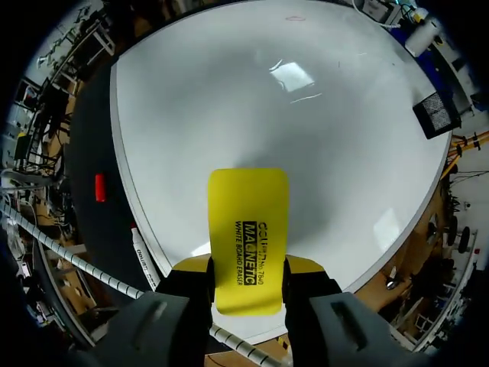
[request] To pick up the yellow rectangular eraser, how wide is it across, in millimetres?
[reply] 44 mm.
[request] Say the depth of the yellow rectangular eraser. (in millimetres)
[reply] 90 mm.
